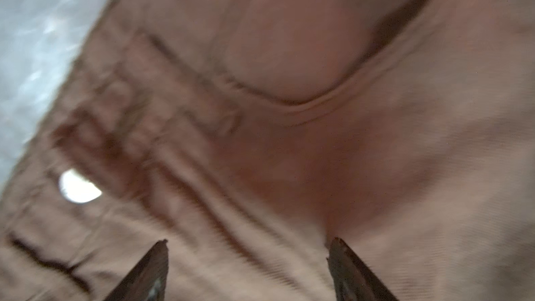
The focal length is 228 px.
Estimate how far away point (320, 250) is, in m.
0.12
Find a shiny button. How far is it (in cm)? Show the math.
Position in the image: (78, 190)
Opposite edges: (59, 176), (92, 200)
Size in pixels = √((92 − 59)² + (200 − 176)²) = 41 px
Physical size ≈ 2.0 cm
Depth = focal length × physical size ÷ size in pixels = 228 × 2.0 ÷ 41 = 11.1 cm
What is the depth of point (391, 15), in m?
0.10
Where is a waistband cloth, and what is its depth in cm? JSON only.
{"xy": [278, 149], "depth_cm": 11.3}
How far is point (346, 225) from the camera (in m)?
0.12
